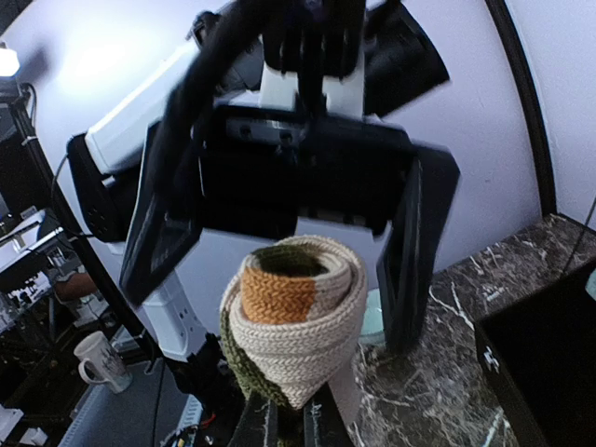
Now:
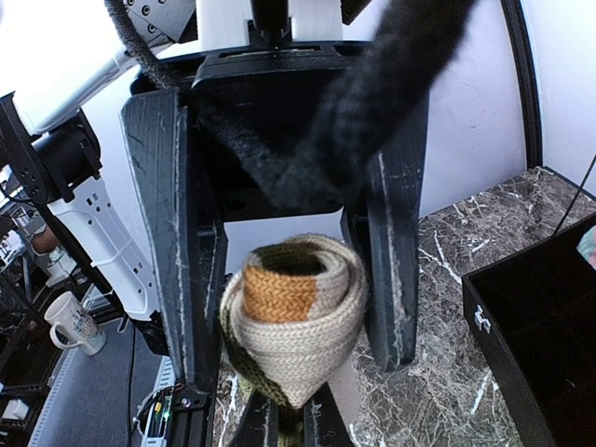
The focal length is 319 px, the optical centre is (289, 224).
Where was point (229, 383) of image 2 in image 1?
hidden
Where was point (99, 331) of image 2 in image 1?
[126, 371]
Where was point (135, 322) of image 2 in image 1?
[169, 362]
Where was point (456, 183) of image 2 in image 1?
[473, 236]
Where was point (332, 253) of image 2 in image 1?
moved
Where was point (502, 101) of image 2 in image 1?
[514, 153]
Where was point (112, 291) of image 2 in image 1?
[142, 335]
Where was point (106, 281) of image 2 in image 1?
[140, 324]
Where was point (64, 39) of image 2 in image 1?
[122, 105]
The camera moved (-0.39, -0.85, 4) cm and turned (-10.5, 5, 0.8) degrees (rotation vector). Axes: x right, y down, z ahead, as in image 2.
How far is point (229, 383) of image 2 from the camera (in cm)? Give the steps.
Match in image 1: hidden, so can't triangulate
Depth ≈ 42.8 cm
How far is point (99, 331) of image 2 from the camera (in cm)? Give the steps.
Match in image 1: (126, 371)
Lens distortion: too large to triangulate
Depth ≈ 62.8 cm
